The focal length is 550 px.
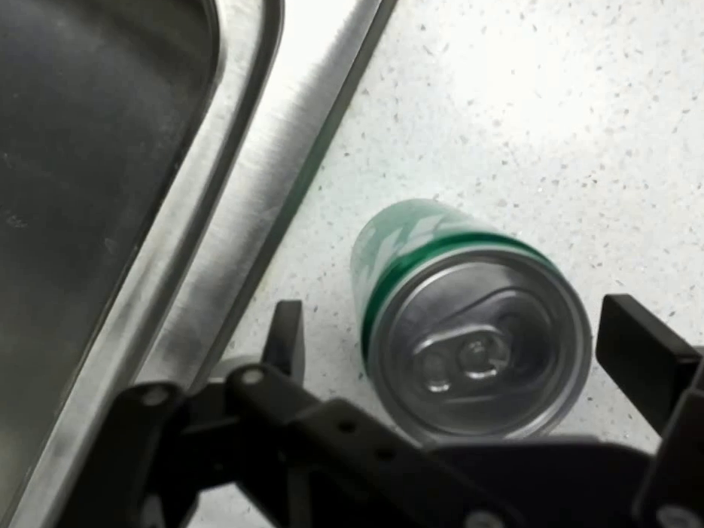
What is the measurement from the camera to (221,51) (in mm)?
208

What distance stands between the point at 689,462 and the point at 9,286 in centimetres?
38.9

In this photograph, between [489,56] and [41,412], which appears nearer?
[489,56]

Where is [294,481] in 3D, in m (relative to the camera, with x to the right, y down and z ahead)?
(-0.010, 0.038, 0.097)

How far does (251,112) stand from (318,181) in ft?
0.145

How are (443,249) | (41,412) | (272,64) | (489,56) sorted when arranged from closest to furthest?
(443,249), (272,64), (489,56), (41,412)

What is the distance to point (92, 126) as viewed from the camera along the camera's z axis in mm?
337

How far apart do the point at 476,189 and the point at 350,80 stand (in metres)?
0.075

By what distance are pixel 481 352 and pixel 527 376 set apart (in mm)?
15

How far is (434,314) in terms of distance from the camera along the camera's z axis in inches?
5.76

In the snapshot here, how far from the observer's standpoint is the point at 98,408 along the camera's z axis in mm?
228

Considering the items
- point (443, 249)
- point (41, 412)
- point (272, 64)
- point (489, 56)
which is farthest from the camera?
point (41, 412)

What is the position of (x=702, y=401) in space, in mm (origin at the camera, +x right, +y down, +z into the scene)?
(62, 24, 99)

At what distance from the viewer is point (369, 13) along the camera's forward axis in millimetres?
210

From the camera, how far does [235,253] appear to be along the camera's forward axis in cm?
22.2

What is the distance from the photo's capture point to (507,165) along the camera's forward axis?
24.5 centimetres

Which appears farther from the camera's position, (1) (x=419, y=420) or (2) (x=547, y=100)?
(2) (x=547, y=100)

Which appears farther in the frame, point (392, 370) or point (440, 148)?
point (440, 148)

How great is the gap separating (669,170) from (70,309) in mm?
353

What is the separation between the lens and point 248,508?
285 mm

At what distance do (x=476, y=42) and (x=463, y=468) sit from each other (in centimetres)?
19.2

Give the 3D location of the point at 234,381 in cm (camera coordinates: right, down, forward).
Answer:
(-2.4, 2.4, 11.3)

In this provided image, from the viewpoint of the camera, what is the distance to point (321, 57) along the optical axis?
21.2 cm
